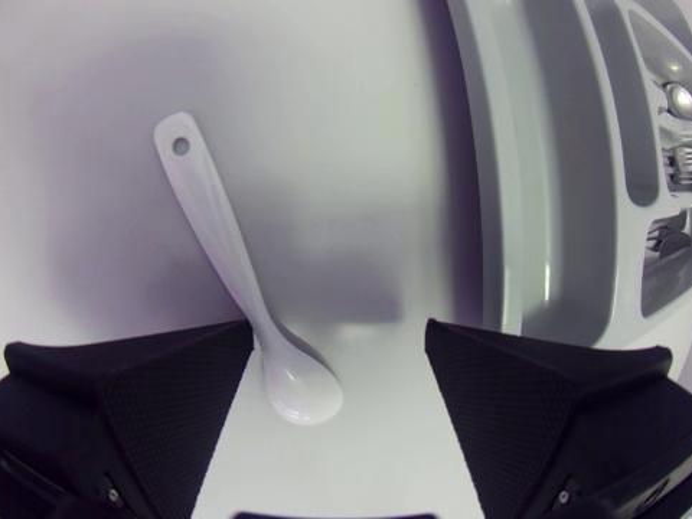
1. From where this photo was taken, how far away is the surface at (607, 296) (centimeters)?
11.4 centimeters
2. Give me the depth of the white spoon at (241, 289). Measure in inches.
4.4 inches
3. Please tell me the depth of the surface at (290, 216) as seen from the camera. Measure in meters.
0.113 meters
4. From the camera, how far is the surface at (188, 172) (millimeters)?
102 millimeters
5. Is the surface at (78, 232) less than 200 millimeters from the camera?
yes
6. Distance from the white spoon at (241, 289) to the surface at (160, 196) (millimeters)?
44 millimeters
